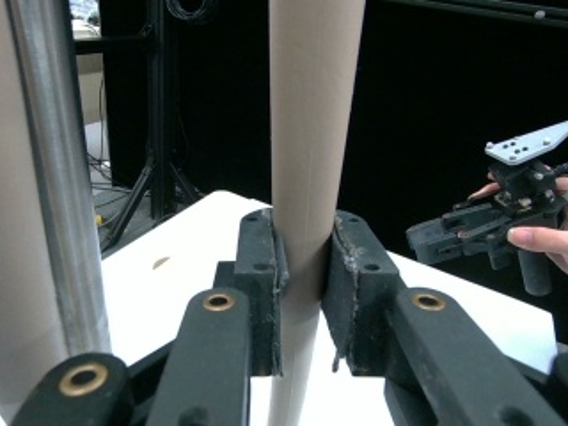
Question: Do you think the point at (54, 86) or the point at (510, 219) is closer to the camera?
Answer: the point at (54, 86)

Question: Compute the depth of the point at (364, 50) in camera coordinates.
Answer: approximately 111.3 cm

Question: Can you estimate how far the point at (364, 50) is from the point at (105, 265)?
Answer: approximately 92.7 cm

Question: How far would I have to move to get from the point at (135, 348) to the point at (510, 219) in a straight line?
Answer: approximately 41.2 cm

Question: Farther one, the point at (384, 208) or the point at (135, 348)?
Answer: the point at (384, 208)

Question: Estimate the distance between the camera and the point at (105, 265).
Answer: approximately 54.0 cm

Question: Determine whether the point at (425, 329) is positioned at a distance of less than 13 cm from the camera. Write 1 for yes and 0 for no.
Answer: 1

